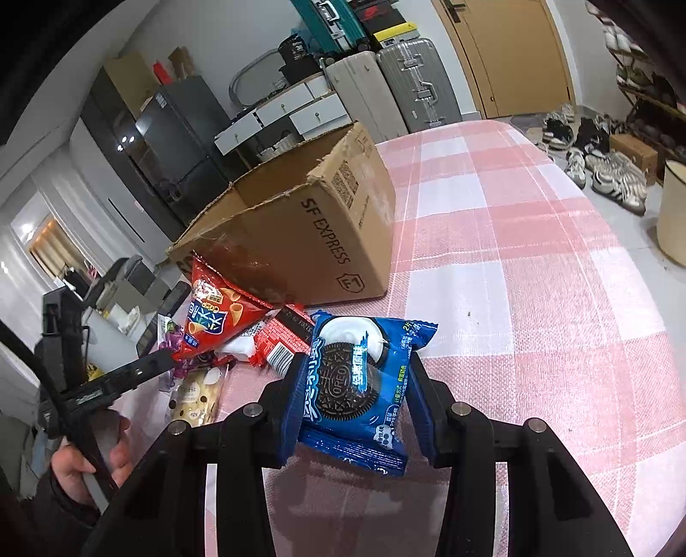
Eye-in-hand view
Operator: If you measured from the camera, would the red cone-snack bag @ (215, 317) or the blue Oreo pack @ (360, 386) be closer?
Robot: the blue Oreo pack
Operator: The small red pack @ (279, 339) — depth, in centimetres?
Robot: 20.3 cm
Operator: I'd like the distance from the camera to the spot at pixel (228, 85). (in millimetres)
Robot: 1840 mm
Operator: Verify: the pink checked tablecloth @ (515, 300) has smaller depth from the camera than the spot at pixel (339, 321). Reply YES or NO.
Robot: NO
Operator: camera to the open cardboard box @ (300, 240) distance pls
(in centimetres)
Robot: 18.8 cm
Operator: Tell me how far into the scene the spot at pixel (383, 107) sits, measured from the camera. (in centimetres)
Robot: 147.5 cm
